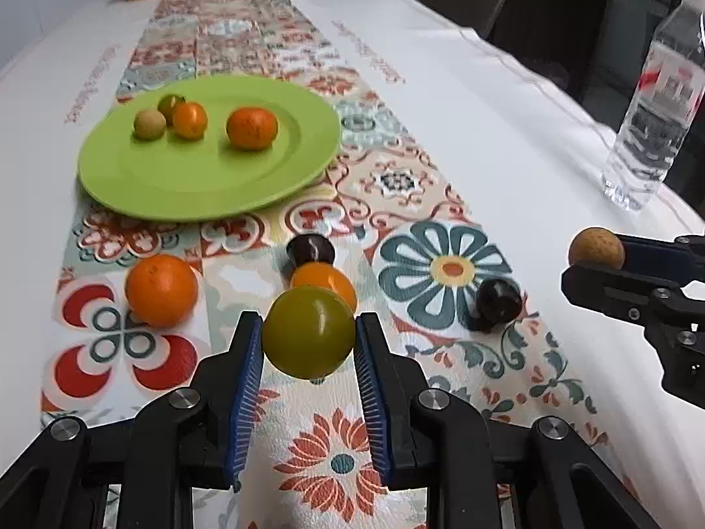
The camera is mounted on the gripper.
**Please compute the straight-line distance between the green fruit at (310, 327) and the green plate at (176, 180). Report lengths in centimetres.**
21.3cm.

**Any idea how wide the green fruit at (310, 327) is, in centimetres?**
2.6cm.

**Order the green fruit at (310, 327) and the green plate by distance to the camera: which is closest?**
The green fruit.

